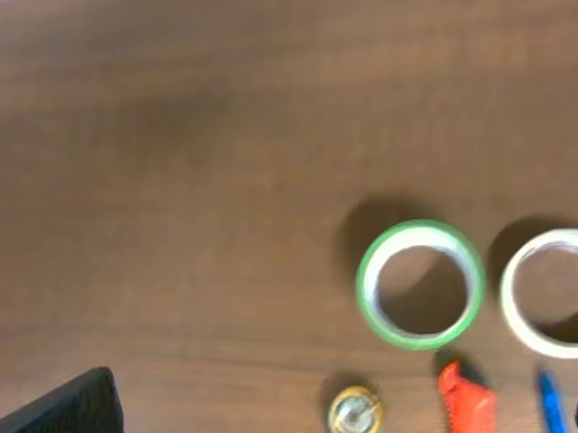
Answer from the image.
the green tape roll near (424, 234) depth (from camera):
36.7 cm
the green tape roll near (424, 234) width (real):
9.1 cm
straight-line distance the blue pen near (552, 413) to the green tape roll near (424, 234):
15.9 cm
